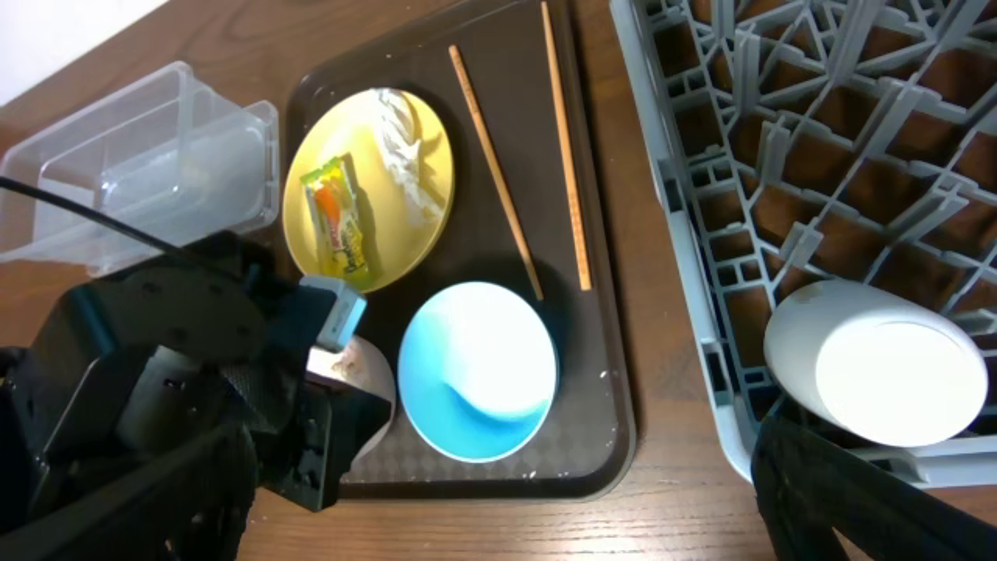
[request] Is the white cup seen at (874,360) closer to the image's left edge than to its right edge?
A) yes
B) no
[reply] B)
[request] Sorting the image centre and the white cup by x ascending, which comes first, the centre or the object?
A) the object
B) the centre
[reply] B)
